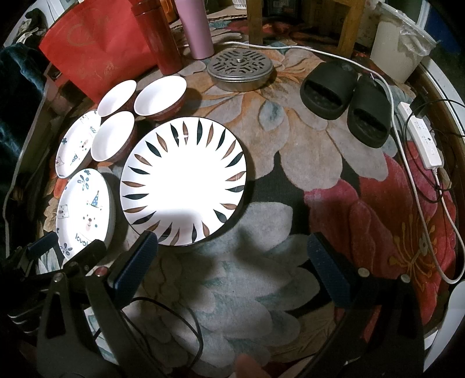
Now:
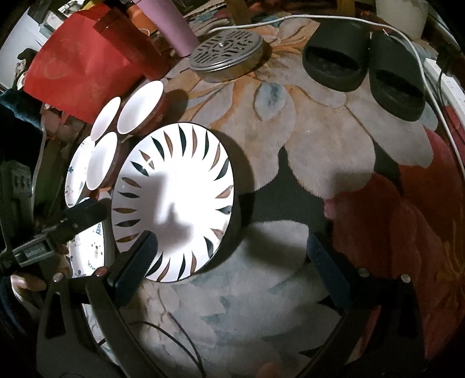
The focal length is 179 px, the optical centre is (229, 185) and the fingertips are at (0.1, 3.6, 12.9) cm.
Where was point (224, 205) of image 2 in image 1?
[233, 186]
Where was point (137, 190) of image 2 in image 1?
[148, 168]
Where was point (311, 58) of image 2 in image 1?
[307, 90]
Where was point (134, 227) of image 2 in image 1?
[141, 200]
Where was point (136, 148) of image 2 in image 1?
[153, 131]
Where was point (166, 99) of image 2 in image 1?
[185, 94]
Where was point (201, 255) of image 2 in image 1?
[212, 224]
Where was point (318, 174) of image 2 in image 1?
[301, 174]
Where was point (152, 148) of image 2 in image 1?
[168, 134]
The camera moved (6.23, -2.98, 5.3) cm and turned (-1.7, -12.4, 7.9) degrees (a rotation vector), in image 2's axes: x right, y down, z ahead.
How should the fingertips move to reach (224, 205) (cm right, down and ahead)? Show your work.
Match in image 1: (233, 186)
Lens distortion: small
With the camera's turn undone = (233, 186) rotated by (1.7, 12.4, -7.9) degrees = (272, 177)
Parallax in x = 272 − 224 = 48 px
Pixels from centre = 272 − 229 = 43 px
Depth = (focal length × move right − pixels from centre × move ahead) ÷ parallax = (179 × 6.23 − 43 × 5.3) ÷ 48 = (1115.17 − 227.9) ÷ 48 = 887.27 ÷ 48 = 18.5 cm
Right of the camera = (x − centre x) × depth ÷ focal length = (224 − 229) × 18.5 ÷ 179 = -0.5 cm
Down from the camera = (y − centre y) × depth ÷ focal length = (205 − 185) × 18.5 ÷ 179 = 2.1 cm
From the fingertips = (right, down, depth) − fingertips = (-0.5, 2.1, 18.5) − (0.1, 3.6, 12.9) = (-0.6, -1.5, 5.6) cm
Between the fingers? no
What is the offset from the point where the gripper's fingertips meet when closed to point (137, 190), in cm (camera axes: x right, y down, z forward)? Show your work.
Match in image 1: (148, 168)
Lens distortion: small
With the camera's turn undone = (148, 168) rotated by (1.7, 12.4, -7.9) degrees = (189, 172)
Parallax in x = 189 − 137 = 52 px
Pixels from centre = 189 − 229 = -40 px
Depth = (focal length × move right − pixels from centre × move ahead) ÷ parallax = (179 × 6.23 − (-40) × 5.3) ÷ 52 = (1115.17 − (-212)) ÷ 52 = 1327.17 ÷ 52 = 25.5 cm
Right of the camera ≈ -14.4 cm
Down from the camera ≈ 0.9 cm
From the fingertips = (right, down, depth) − fingertips = (-14.4, 0.9, 25.5) − (0.1, 3.6, 12.9) = (-14.5, -2.7, 12.6) cm
Between the fingers? no
